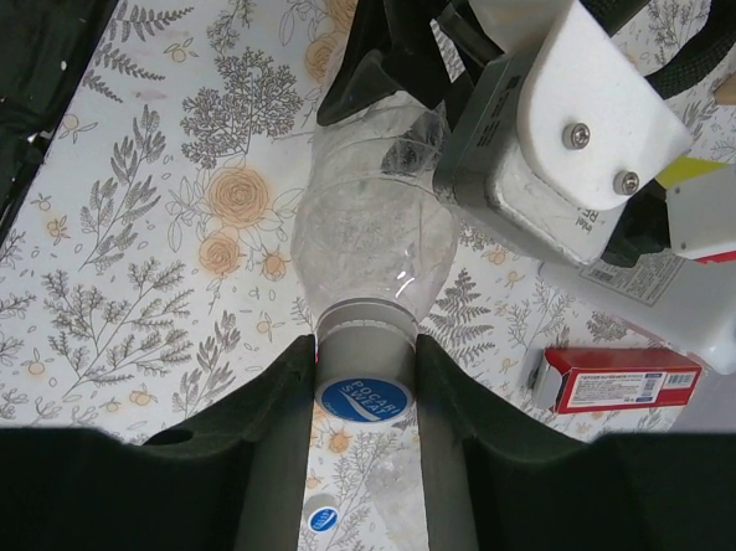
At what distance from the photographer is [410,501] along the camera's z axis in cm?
47.5

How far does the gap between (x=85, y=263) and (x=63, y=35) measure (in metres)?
0.131

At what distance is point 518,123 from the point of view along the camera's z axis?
100 millimetres

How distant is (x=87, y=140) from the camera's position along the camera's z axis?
0.286 metres

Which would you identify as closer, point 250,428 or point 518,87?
point 250,428

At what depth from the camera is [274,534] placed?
8.3 cm

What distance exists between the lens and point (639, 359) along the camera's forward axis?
1.626 feet

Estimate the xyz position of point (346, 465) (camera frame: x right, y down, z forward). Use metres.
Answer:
(-0.019, 0.170, 0.433)

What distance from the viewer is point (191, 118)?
0.991ft

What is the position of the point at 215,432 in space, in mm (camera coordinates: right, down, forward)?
(-24, 24, 75)

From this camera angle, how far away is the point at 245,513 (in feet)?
0.210

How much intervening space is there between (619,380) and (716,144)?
249 mm

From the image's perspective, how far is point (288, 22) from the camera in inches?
11.99

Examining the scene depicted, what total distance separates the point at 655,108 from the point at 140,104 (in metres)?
0.277

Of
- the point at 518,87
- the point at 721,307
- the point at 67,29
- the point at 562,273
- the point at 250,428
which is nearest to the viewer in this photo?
the point at 250,428

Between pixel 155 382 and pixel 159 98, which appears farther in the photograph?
pixel 155 382

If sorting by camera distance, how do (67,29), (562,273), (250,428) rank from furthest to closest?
1. (562,273)
2. (67,29)
3. (250,428)

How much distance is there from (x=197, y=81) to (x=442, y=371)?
26.4 cm

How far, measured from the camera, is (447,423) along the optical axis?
8.6 centimetres

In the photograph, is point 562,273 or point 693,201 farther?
point 562,273

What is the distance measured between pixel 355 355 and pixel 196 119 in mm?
235

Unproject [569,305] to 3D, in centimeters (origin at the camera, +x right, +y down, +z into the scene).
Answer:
(19.4, 2.9, 46.8)

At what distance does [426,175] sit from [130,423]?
29.4 centimetres
